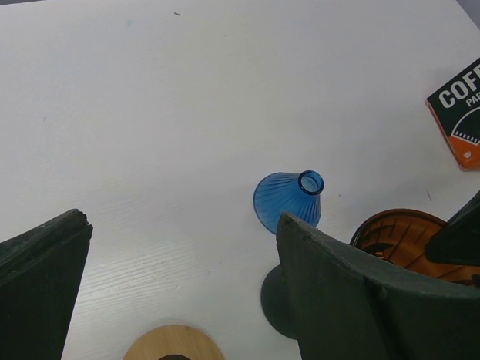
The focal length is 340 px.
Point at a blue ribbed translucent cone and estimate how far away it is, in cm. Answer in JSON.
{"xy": [288, 190], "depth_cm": 40.3}
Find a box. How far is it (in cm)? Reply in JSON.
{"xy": [471, 103], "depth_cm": 48.8}
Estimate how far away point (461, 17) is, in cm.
65.3
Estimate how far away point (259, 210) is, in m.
0.446
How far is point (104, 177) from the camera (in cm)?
44.7
